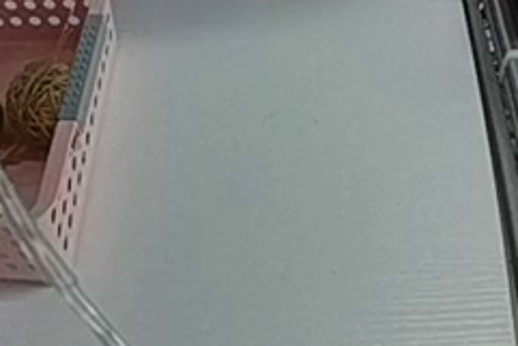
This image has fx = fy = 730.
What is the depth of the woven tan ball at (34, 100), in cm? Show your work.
Real size ≈ 5.1 cm
Edges: (23, 141), (45, 62)
Apparent size = √((45 - 23)² + (141 - 62)²) = 82 px
Distance = focal length · real size / apparent size = 730 · 5.1 / 82 = 45.4 cm
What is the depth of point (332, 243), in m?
0.42
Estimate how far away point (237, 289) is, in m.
0.41
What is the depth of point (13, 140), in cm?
45.3
